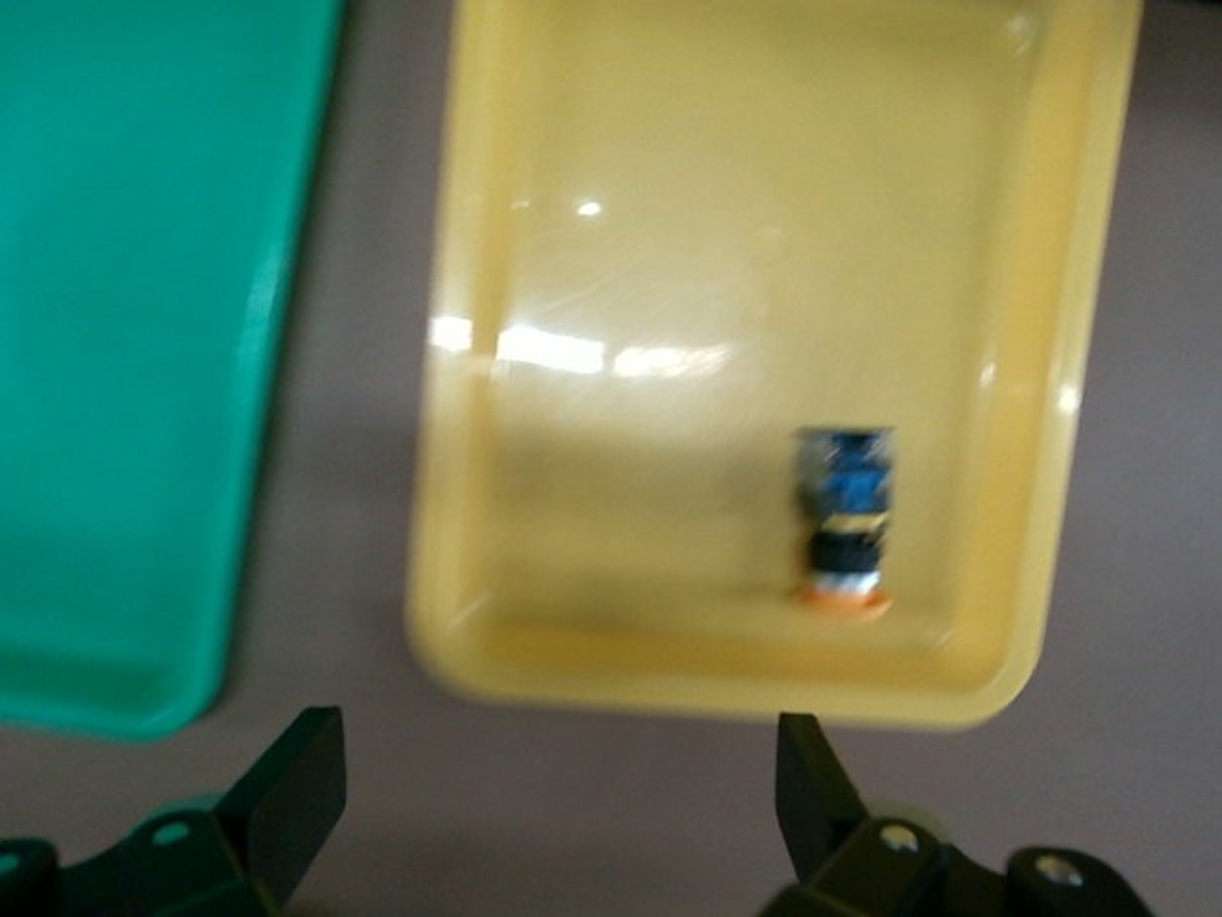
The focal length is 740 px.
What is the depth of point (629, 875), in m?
0.336
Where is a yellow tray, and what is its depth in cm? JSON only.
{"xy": [739, 224], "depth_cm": 31.7}
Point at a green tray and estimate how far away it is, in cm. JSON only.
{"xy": [159, 119], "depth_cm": 29.7}
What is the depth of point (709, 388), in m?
0.322
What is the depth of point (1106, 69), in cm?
29.6
